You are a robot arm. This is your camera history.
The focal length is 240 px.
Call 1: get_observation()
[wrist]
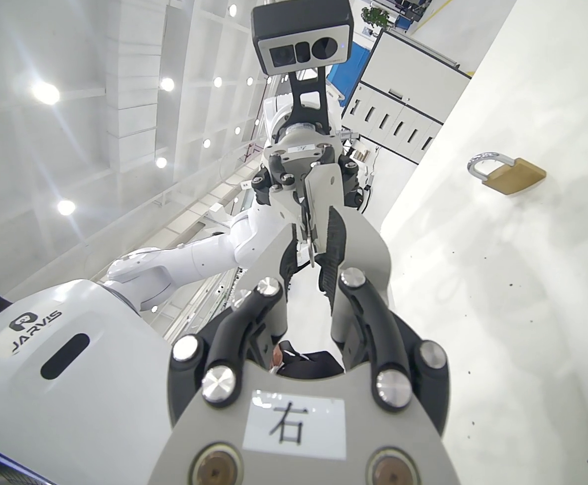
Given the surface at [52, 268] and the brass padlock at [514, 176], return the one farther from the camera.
surface at [52, 268]
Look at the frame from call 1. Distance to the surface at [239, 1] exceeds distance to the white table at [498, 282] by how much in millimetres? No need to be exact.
3696
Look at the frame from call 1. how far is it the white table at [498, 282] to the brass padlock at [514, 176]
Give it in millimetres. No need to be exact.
108
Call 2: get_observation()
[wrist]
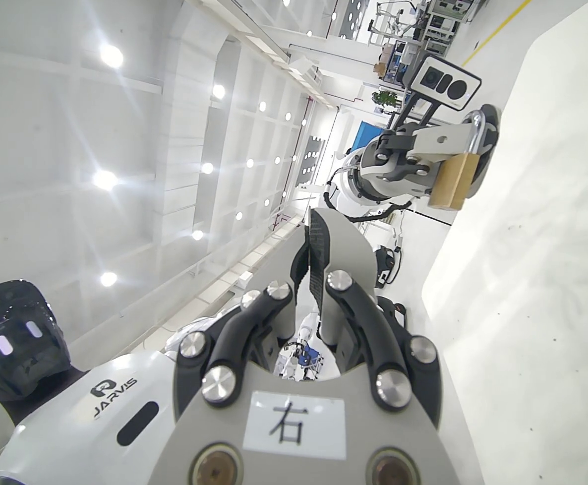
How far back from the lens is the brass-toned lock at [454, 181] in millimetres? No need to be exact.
173
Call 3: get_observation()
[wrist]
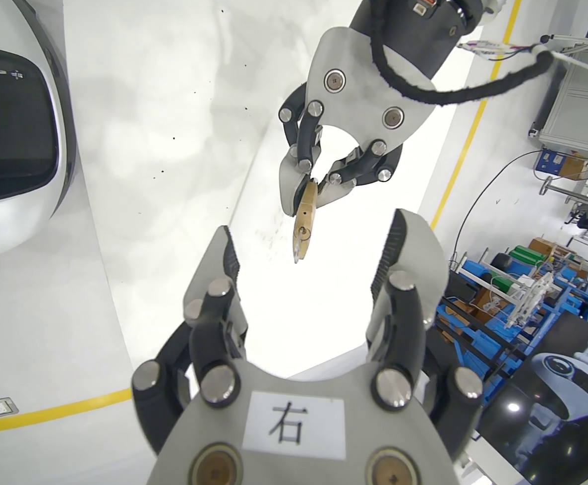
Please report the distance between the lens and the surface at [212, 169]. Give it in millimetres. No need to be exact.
295
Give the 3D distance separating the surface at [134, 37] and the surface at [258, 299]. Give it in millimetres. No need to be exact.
398
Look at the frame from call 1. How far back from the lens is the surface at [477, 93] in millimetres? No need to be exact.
363
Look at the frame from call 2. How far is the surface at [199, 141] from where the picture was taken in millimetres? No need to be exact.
3939
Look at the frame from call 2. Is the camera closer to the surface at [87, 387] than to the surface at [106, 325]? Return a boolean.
True
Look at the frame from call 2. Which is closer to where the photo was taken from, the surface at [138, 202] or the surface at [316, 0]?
surface at [138, 202]
